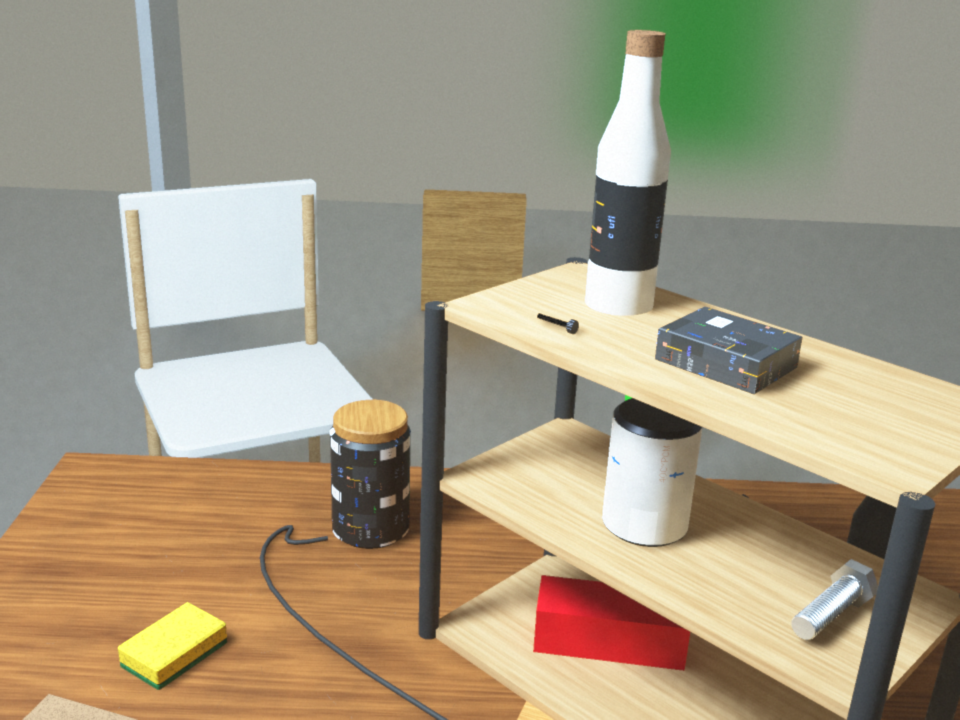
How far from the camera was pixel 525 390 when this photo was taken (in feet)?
11.036

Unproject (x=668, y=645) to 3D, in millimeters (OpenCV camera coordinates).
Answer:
(178, 270, 993)

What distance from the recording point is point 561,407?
1092 millimetres

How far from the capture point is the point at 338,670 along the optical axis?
100.1 cm

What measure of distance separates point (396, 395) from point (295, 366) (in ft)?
3.094

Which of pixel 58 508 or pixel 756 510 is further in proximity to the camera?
pixel 58 508

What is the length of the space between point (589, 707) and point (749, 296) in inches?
137.26

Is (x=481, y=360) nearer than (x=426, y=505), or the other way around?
(x=426, y=505)

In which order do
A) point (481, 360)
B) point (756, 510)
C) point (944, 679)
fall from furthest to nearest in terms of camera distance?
point (481, 360) > point (756, 510) > point (944, 679)

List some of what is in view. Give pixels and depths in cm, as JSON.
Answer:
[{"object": "jar", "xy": [370, 473], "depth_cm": 113.9}, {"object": "bottle", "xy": [631, 187], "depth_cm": 86.0}]

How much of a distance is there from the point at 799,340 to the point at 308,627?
55.7 centimetres

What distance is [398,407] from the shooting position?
1.180 meters

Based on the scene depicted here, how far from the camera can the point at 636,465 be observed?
2.814 feet

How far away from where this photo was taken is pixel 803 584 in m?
0.848

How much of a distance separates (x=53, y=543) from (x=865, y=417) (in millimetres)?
876

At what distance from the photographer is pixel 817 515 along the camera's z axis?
128.9 centimetres

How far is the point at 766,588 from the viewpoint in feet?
2.760

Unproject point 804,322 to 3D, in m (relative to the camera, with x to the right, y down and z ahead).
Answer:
(1.237, -0.143, 4.008)
